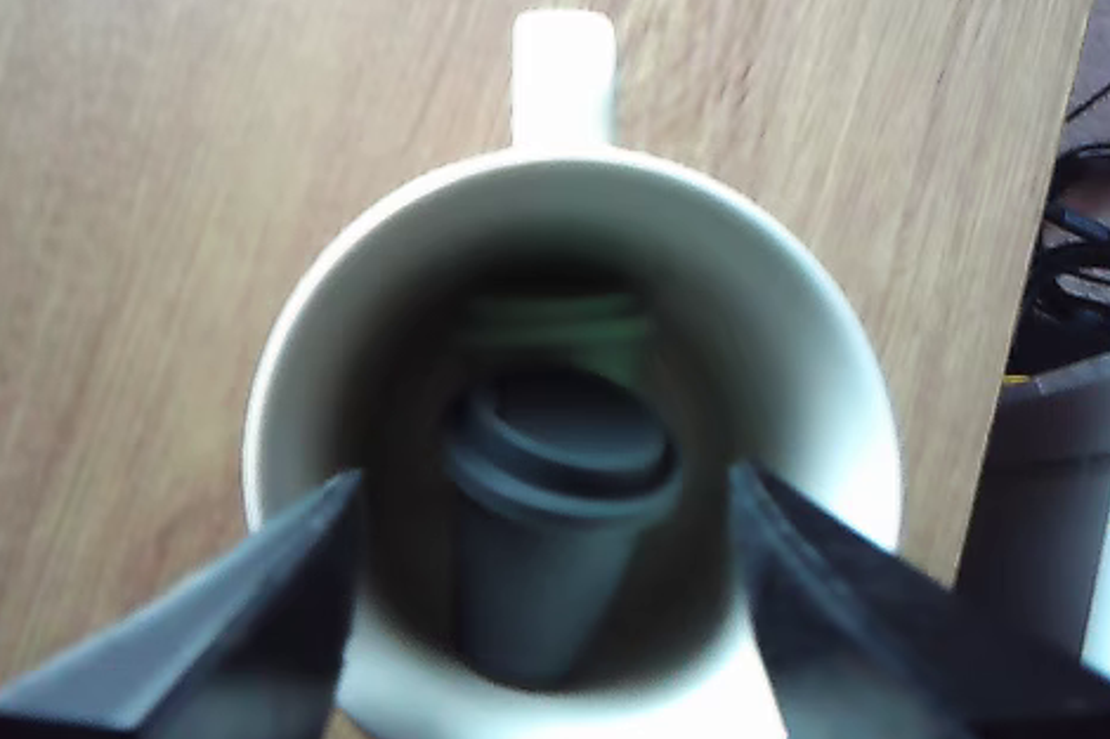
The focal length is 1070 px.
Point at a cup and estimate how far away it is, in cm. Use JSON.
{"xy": [759, 367], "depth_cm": 16.8}
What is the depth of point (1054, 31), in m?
0.228
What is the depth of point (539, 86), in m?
0.156
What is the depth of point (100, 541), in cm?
21.1
